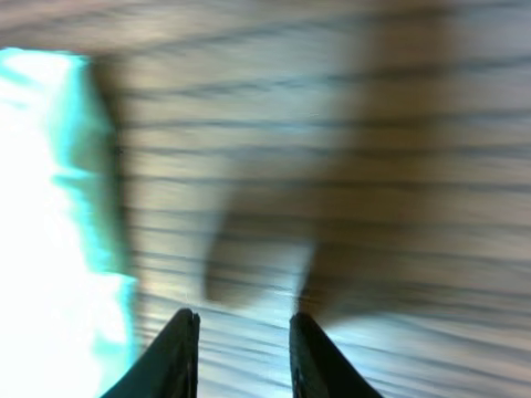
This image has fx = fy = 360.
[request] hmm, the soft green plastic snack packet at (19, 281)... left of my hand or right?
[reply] It's left for the soft green plastic snack packet at (19, 281).
